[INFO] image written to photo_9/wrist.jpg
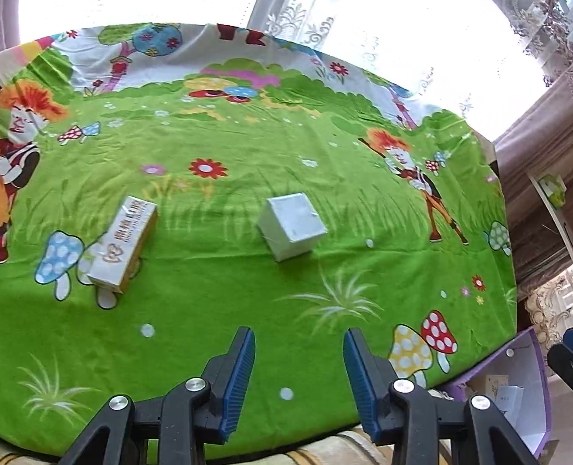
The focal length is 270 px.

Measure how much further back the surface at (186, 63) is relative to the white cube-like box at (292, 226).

7.2 inches

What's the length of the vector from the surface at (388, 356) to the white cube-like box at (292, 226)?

5.8 inches

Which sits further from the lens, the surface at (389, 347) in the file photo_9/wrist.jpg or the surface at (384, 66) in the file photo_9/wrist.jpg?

the surface at (384, 66) in the file photo_9/wrist.jpg

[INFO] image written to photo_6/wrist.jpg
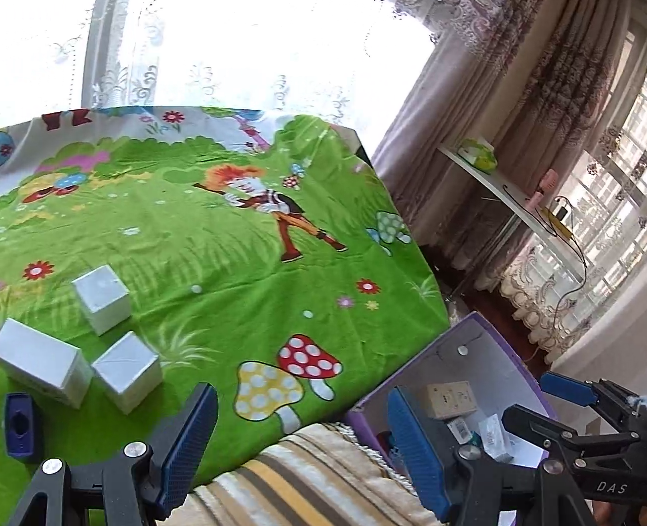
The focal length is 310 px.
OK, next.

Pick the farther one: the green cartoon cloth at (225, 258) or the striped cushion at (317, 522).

the green cartoon cloth

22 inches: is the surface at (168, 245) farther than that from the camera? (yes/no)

no

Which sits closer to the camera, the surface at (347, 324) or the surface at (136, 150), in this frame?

the surface at (347, 324)

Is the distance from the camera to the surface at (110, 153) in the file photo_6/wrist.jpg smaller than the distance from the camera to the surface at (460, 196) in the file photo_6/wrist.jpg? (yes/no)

yes

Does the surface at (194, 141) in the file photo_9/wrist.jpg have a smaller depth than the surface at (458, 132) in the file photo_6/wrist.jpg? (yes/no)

yes

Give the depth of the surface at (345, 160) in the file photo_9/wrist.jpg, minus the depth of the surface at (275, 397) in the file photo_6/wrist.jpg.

4.7 inches

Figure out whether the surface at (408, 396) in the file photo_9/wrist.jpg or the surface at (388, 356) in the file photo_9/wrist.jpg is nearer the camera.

the surface at (408, 396) in the file photo_9/wrist.jpg

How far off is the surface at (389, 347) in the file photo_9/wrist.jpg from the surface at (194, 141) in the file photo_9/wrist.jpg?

11.9 inches

